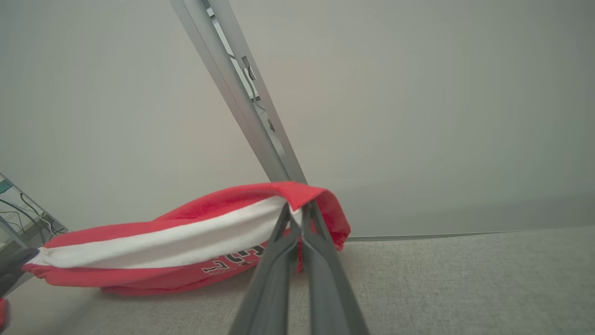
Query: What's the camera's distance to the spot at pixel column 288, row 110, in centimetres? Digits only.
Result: 35.8
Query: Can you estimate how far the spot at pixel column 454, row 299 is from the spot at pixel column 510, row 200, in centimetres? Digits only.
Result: 34.0
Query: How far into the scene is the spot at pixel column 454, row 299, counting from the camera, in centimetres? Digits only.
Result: 12.8
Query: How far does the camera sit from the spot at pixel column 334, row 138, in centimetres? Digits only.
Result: 36.7
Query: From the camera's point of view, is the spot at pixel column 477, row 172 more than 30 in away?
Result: nope
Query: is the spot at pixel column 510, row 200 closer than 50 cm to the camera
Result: yep
